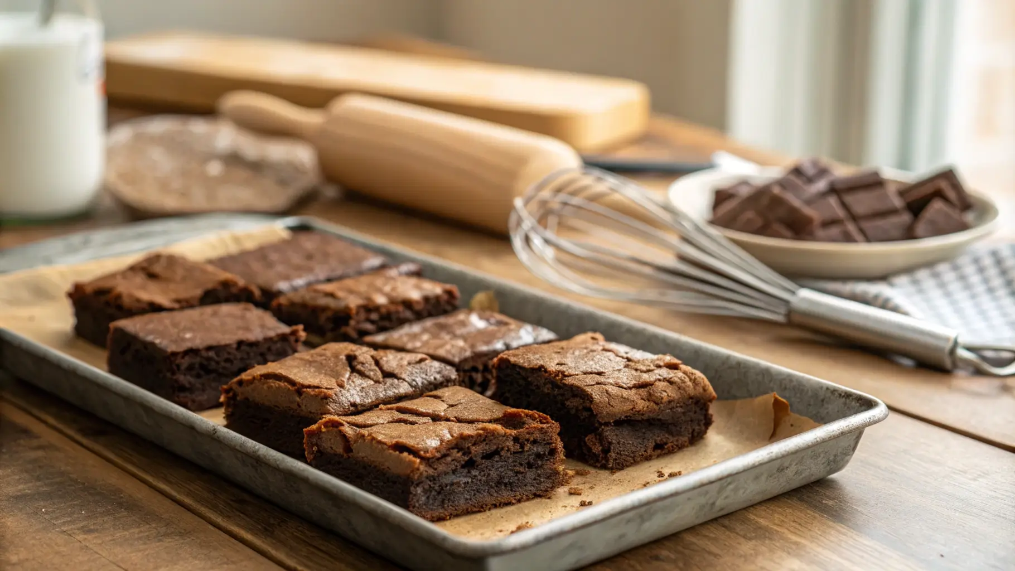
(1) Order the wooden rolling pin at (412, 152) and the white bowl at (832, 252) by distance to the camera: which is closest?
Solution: the white bowl
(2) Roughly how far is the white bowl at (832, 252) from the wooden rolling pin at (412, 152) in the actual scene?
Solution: 0.305 m
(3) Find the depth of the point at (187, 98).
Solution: 1.347 m
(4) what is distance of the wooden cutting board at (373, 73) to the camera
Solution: 1.318 m
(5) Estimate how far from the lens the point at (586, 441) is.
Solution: 0.741 m
